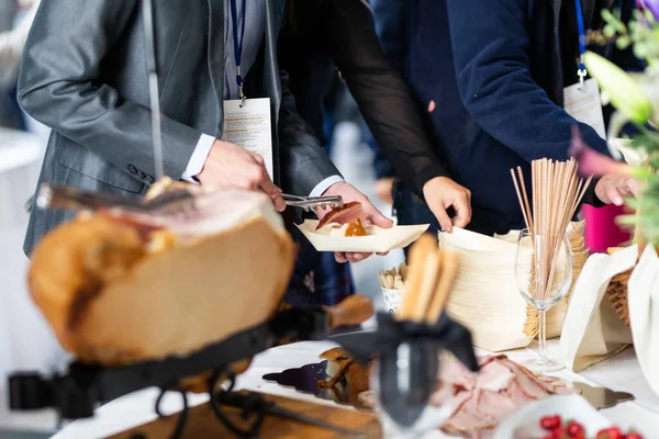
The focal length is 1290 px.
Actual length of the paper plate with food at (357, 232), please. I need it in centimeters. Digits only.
19.6
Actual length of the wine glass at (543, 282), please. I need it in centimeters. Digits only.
18.8
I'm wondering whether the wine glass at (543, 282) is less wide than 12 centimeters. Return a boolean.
True
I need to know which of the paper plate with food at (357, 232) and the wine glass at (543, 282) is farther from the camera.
paper plate with food
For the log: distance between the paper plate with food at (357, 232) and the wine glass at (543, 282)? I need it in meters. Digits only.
0.388
